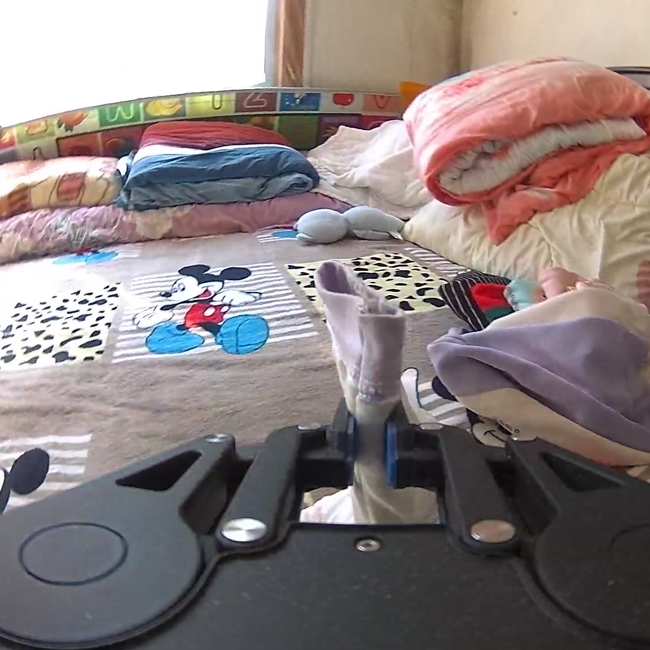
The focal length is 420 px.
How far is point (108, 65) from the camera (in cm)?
118.3
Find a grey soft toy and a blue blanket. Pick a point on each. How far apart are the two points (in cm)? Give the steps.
Grey soft toy: pixel (321, 225), depth ≈ 97.1 cm
Blue blanket: pixel (162, 176), depth ≈ 99.9 cm
Difference in the image plane ≈ 47.8 cm
Depth difference = 99.9 − 97.1 = 2.8 cm
Distance = √(difference in the image plane² + depth difference²) = √(47.8² + 2.8²) = 47.9 cm
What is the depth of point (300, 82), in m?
1.457
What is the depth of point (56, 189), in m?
0.934
